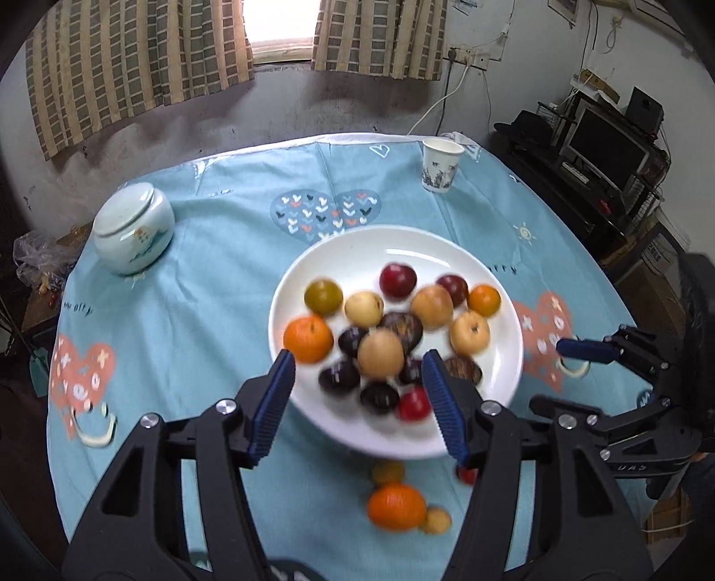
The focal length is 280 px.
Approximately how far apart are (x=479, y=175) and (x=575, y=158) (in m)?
1.179

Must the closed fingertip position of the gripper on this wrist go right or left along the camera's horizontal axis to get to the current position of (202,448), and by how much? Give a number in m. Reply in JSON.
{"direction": "left", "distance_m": 0.041}

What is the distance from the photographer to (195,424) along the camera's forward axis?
0.227 feet

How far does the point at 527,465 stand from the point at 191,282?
42.9 centimetres

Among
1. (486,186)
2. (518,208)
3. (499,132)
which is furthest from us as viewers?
(499,132)

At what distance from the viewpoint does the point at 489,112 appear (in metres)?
1.005

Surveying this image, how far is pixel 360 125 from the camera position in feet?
3.167

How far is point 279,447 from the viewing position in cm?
19.9

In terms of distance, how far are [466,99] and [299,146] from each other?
910 millimetres

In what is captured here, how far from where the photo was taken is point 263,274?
0.310 meters

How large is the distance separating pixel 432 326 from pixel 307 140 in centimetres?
46.1

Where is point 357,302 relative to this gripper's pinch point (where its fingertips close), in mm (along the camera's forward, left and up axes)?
(120, 0, 18)

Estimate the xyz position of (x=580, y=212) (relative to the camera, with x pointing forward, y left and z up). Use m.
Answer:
(0.760, -0.845, 0.270)

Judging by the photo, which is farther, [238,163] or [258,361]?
[238,163]

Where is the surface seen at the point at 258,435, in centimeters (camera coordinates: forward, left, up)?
(6.8, 2.9, -4.4)

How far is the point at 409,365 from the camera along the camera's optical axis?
22.8 centimetres

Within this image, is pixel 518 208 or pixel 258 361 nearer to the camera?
pixel 258 361

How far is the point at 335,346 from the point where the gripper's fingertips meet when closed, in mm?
127

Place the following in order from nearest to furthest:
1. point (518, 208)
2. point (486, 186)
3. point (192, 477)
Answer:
point (192, 477) → point (518, 208) → point (486, 186)

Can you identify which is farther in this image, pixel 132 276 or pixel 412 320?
pixel 132 276

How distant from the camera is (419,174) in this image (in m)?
0.470

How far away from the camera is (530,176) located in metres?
0.945

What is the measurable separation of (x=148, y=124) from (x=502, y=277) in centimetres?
112.3

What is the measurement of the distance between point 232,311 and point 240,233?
12.4 cm

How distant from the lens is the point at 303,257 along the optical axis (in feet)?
0.939

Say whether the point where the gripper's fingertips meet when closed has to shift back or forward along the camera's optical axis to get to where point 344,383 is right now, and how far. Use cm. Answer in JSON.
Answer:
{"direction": "forward", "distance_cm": 8.4}

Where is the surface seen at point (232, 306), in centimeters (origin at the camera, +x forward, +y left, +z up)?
(27.9, 13.7, -2.5)
